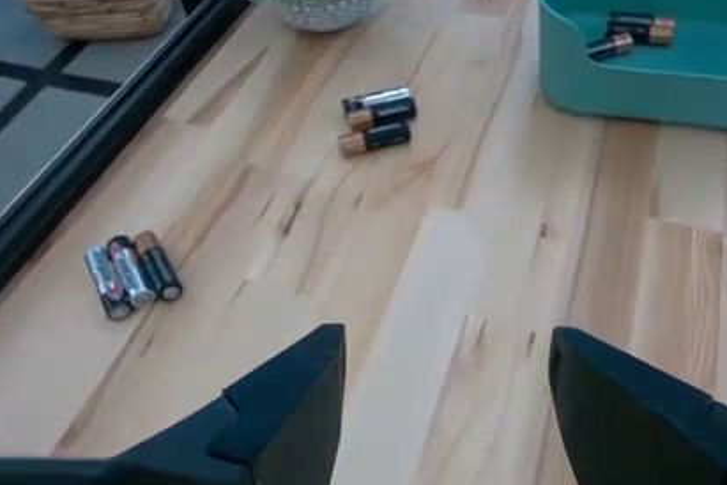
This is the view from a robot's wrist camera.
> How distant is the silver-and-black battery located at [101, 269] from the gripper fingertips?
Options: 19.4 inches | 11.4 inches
11.4 inches
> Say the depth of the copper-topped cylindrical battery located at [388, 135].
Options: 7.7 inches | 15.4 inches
15.4 inches
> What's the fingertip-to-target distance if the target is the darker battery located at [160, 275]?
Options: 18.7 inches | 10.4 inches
10.4 inches
